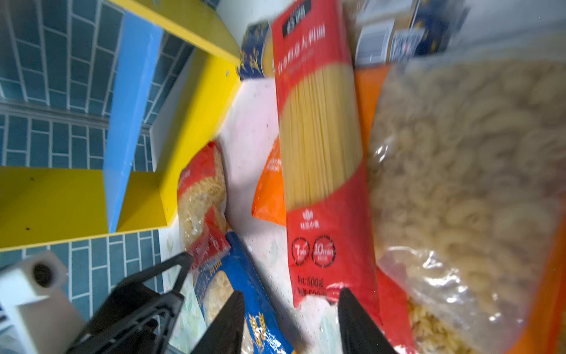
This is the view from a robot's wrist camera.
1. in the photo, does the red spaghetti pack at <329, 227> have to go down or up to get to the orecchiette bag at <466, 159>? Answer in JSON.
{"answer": "up"}
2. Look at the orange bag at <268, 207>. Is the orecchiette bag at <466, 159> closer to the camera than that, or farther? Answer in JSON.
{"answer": "closer"}
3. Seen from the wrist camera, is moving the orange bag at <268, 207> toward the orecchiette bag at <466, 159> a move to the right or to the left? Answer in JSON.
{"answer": "right"}
